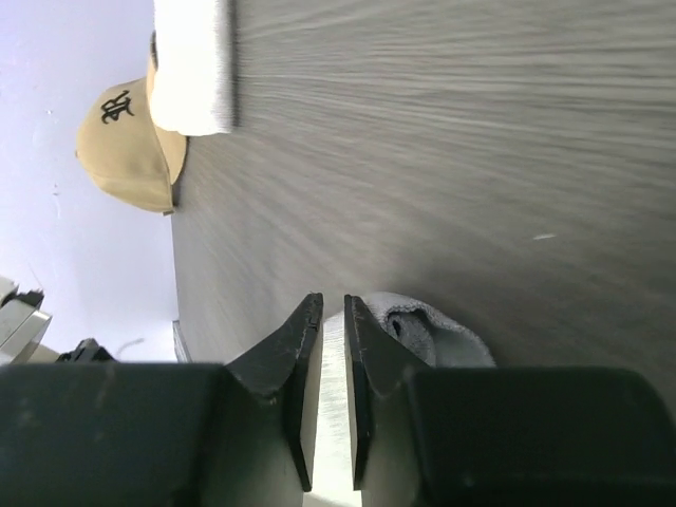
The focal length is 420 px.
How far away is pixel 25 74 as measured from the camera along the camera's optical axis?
1.963 feet

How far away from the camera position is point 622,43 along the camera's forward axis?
0.275 feet

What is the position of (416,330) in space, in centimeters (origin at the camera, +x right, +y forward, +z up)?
(2.5, 13.2, -2.5)

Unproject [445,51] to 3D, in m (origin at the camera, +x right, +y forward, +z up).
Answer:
(0.032, 0.126, 0.062)

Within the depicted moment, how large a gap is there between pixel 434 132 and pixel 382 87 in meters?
0.034

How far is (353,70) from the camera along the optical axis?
17.0 centimetres

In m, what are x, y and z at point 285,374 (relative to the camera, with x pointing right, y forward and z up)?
(-0.010, 0.074, -0.022)

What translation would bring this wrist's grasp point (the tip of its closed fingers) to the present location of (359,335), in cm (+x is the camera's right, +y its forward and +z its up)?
(0.8, -4.9, -0.2)

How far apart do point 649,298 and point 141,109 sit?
1.817 feet

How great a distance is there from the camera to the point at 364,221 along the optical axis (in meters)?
0.177

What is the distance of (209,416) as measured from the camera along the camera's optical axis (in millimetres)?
37

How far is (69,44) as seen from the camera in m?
0.608

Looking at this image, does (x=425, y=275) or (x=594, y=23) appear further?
(x=425, y=275)

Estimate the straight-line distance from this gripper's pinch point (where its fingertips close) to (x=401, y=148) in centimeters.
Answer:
6.1

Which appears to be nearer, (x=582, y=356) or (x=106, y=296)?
(x=582, y=356)

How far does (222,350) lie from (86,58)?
502 mm

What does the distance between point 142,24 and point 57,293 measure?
1.585 feet

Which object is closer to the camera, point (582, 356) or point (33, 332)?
point (582, 356)

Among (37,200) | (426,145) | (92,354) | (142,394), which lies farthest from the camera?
(37,200)

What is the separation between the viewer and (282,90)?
0.771ft

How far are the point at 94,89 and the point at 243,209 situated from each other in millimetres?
491

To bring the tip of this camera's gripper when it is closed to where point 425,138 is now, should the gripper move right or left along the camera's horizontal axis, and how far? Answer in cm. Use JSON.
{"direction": "right", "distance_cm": 3.1}

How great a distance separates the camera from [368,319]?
0.113m

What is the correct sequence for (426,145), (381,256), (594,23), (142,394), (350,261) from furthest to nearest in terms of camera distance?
(350,261) > (381,256) > (426,145) > (594,23) > (142,394)

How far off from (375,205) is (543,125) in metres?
0.077

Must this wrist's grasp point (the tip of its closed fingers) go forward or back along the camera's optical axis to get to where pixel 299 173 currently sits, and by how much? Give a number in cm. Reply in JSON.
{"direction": "forward", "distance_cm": 8.0}

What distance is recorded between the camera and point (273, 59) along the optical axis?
0.242m
